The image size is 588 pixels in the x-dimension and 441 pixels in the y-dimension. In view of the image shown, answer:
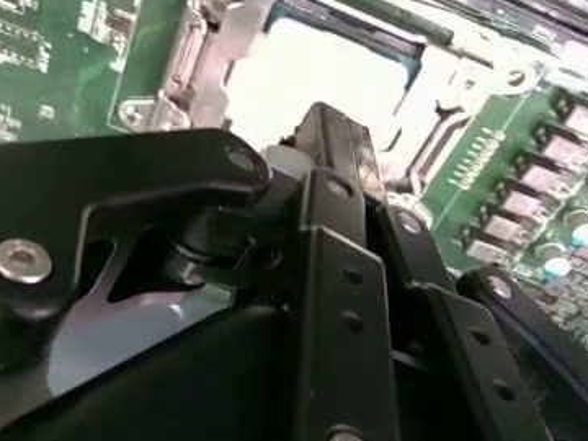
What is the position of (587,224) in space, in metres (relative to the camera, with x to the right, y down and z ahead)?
(0.088, 0.001, 0.196)

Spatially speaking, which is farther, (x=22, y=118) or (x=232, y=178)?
(x=22, y=118)

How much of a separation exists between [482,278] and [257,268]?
4.5 cm

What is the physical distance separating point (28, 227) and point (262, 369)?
3.4 cm

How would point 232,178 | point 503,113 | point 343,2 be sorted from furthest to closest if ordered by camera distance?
point 503,113
point 343,2
point 232,178

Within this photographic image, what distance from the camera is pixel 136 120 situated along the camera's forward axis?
7.65 inches

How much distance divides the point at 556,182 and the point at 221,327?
0.14 meters

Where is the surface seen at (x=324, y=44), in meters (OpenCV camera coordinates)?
(0.008, -0.046, 0.167)

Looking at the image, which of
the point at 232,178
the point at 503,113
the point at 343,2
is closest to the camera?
the point at 232,178

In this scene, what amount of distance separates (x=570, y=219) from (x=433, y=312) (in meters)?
0.12

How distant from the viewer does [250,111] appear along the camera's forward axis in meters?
0.18

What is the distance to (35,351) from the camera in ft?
0.25

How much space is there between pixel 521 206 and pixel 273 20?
92 mm

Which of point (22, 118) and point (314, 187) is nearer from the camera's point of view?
point (314, 187)

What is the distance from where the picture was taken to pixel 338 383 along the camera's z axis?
0.07 meters

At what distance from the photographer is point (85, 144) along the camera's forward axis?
9.8cm

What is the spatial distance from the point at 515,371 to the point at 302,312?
0.107 ft

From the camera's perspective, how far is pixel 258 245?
0.11 m

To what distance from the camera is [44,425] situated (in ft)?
0.20

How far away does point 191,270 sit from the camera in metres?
0.11

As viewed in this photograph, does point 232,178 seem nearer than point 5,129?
Yes

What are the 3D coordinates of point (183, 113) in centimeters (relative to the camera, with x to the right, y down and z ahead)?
(-3.2, -3.1, 18.5)

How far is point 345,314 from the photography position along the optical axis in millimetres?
86
